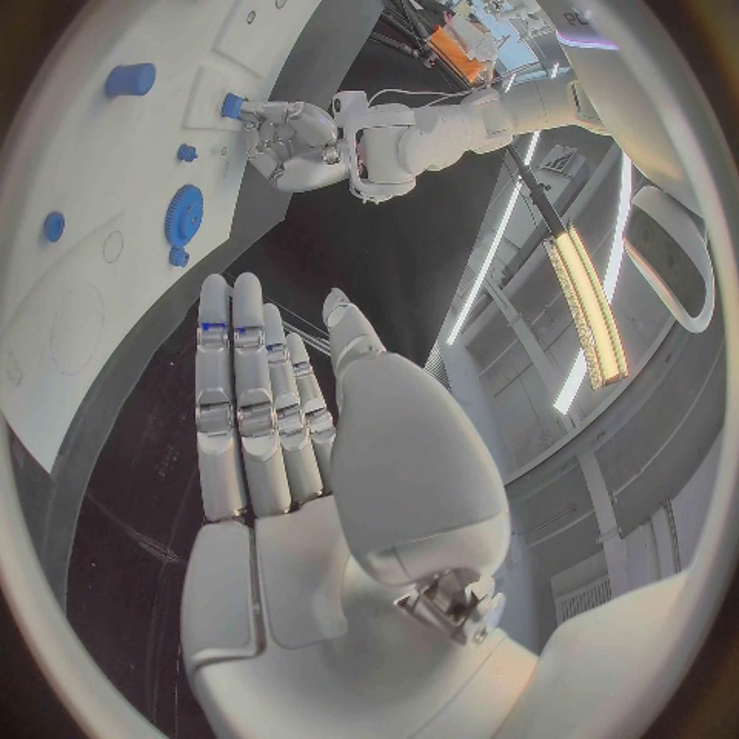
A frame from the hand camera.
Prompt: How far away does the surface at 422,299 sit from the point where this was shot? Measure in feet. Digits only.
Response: 4.3

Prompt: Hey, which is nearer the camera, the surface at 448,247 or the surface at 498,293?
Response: surface at 448,247

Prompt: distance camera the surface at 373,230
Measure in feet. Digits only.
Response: 3.6

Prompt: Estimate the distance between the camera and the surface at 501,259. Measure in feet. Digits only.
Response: 8.6

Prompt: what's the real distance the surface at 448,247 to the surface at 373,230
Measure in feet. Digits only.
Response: 1.7

